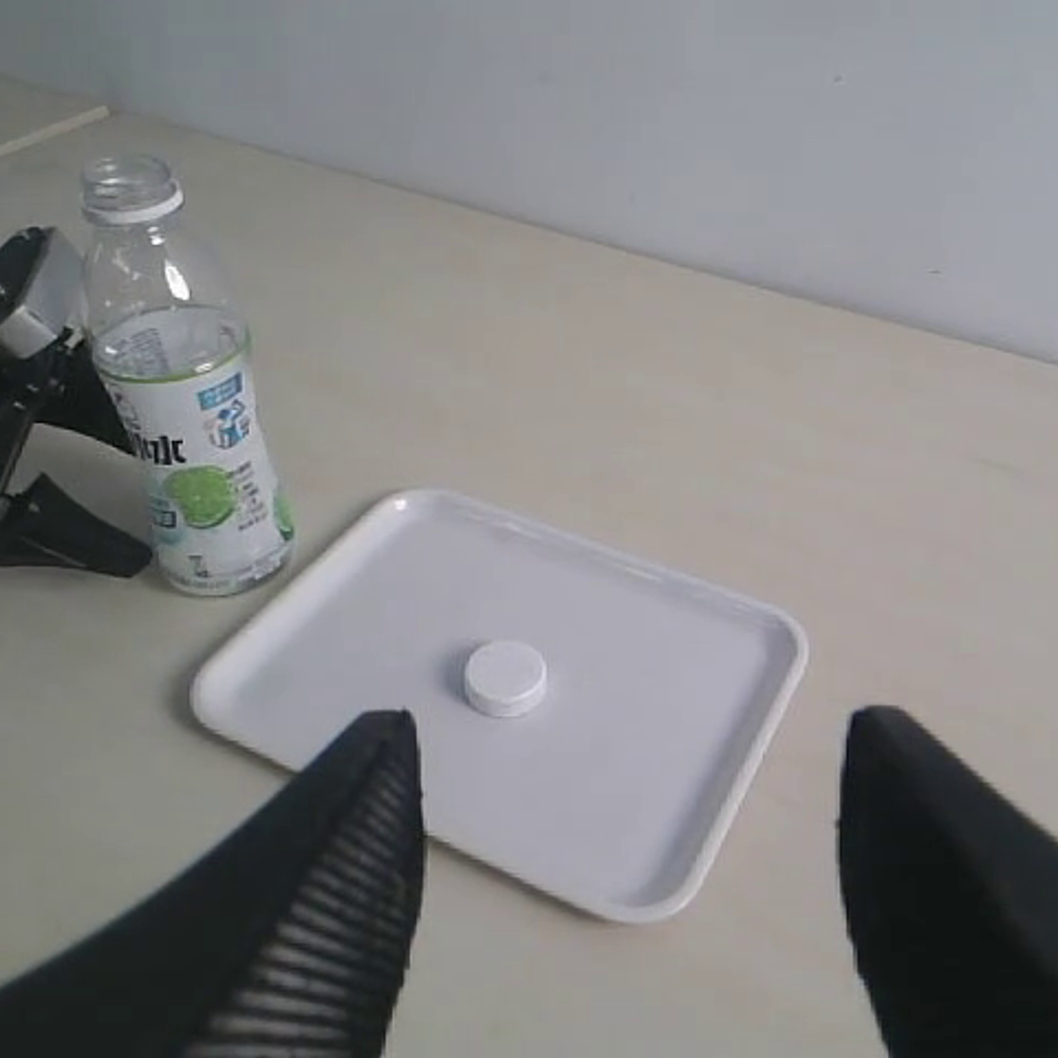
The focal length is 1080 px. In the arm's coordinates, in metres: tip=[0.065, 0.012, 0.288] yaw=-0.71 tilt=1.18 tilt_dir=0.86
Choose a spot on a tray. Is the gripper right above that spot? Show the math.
Tray: at (673, 750)
Spot straight below the gripper: below the picture
Offset right in the picture ≈ 0.028 m
Offset up in the picture ≈ 0.228 m
Picture right, in the arm's axes = (cos(yaw), sin(yaw)) = (cos(-0.71), sin(-0.71)) = (0.758, -0.652)
Picture up, in the arm's axes = (-sin(yaw), cos(yaw)) = (0.652, 0.758)
Move = offset right × picture right + offset up × picture up = 0.028 × (0.758, -0.652) + 0.228 × (0.652, 0.758) = (0.170, 0.155) m
Target = tip + move = (0.065, 0.012) + (0.170, 0.155) = (0.235, 0.167) m
Length of the move = √(0.170² + 0.155²) = 0.230 m
Lined up (within 0.02 m)? 0.230 ≥ 0.02, so no
